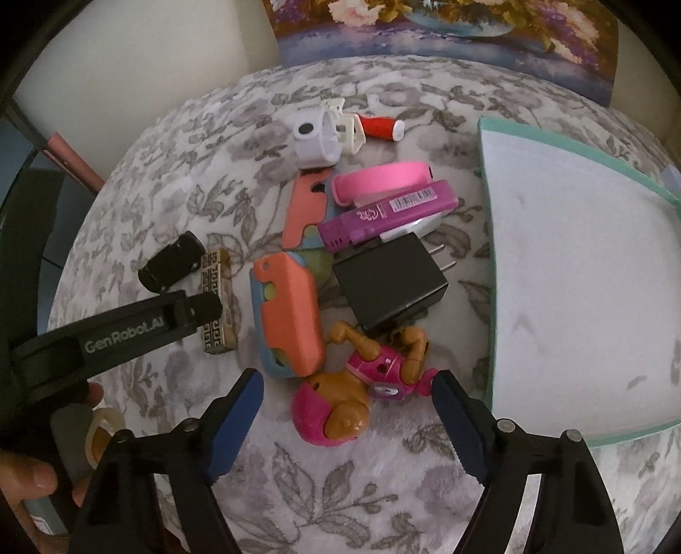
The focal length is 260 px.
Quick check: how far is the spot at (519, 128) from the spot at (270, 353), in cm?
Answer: About 25.6 centimeters.
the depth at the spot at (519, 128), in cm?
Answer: I'd estimate 14.7 centimeters.
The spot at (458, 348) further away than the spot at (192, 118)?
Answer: No
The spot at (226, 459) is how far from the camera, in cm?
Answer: The camera is 6.7 centimeters from the spot at (226, 459).
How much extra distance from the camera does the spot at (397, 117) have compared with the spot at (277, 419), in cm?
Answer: 6.3 centimeters farther.
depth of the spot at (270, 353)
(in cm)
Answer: Close to 14.4 centimeters.
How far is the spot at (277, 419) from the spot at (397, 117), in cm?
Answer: Estimated: 28.1 centimeters.
